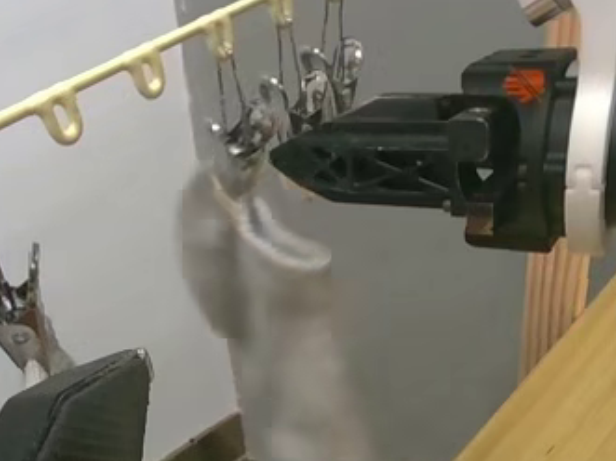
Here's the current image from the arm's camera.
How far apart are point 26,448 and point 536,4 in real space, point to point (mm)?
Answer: approximately 209 millimeters
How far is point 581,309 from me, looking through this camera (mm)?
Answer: approximately 544 millimeters
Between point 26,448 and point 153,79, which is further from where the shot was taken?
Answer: point 153,79
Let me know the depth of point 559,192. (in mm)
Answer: approximately 223 millimeters
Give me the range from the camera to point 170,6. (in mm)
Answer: approximately 1100 millimeters
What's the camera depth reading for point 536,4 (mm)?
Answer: approximately 233 millimeters
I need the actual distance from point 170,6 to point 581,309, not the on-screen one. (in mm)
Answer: approximately 782 millimeters
